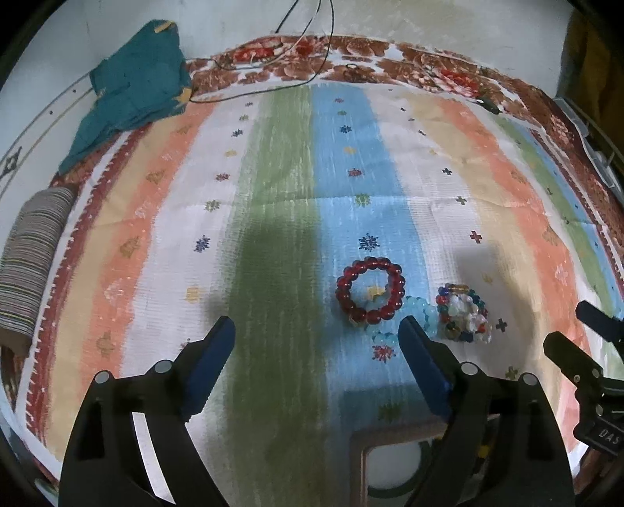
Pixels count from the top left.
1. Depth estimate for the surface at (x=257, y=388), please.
Approximately 18.1 cm
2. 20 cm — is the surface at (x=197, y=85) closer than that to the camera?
No
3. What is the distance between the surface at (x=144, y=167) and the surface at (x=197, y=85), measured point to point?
Approximately 38.8 cm
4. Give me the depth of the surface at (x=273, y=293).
Approximately 22.7 cm
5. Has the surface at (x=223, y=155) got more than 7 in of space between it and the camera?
Yes
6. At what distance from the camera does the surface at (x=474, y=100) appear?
Approximately 49.2 cm
